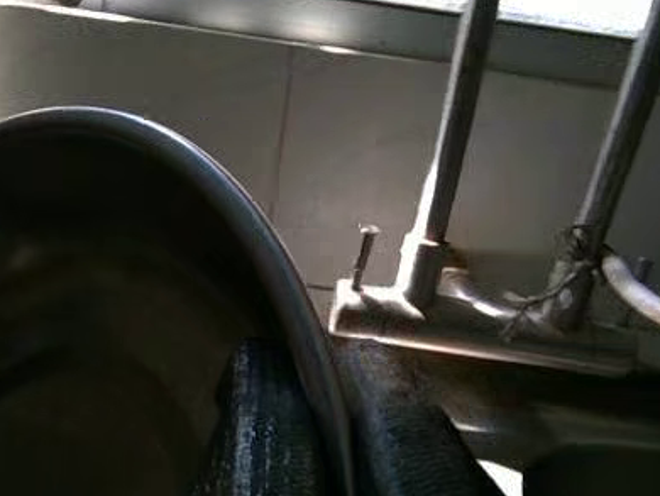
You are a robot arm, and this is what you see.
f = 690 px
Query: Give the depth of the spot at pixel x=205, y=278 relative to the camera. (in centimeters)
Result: 13.4 cm from the camera.
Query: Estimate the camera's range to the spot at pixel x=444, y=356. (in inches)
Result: The camera is 14.2 in from the spot at pixel x=444, y=356.
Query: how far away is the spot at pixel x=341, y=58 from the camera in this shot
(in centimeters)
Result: It's 42.5 cm away.
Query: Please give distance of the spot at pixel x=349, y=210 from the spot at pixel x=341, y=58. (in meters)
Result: That's roughly 0.092 m.
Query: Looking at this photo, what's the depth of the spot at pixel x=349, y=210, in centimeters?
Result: 44.5 cm from the camera.
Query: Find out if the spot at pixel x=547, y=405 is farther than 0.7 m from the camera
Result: No.
